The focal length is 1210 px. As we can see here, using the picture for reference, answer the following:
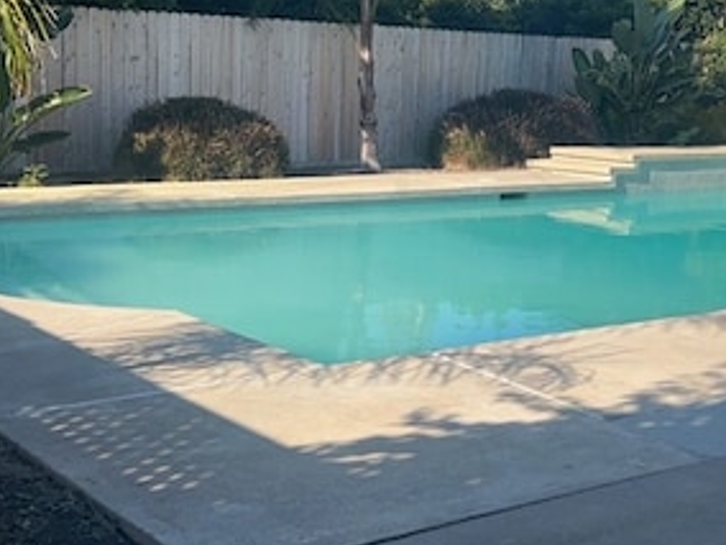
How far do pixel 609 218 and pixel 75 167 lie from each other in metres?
6.41

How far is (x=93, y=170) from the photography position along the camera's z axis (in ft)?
48.9

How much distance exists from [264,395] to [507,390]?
1063mm

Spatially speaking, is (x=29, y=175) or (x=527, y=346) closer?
(x=527, y=346)

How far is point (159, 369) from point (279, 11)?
12064 millimetres

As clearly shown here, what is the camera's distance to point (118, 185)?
1318 cm

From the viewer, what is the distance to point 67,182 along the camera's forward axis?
1402 centimetres

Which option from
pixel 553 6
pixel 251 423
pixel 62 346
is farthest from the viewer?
pixel 553 6

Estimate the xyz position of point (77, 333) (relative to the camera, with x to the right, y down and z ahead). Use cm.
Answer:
(-144, 31, 643)

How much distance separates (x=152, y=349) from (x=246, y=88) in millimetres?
10209

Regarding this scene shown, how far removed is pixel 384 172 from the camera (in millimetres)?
16131

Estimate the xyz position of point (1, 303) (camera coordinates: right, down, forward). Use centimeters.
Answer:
(-205, 17, 722)

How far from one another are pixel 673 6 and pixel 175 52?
7.90 meters

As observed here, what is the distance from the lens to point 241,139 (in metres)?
14.5

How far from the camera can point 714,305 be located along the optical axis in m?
9.50

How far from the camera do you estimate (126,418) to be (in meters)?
4.93

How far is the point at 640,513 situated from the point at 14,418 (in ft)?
8.14

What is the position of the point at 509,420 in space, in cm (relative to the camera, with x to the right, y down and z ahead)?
(60, 60, 492)

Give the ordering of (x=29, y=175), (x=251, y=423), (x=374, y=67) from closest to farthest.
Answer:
(x=251, y=423)
(x=29, y=175)
(x=374, y=67)

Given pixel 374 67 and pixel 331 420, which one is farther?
pixel 374 67

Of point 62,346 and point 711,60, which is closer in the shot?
point 62,346

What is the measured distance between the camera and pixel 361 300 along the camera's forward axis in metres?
9.62

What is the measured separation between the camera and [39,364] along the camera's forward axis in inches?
227
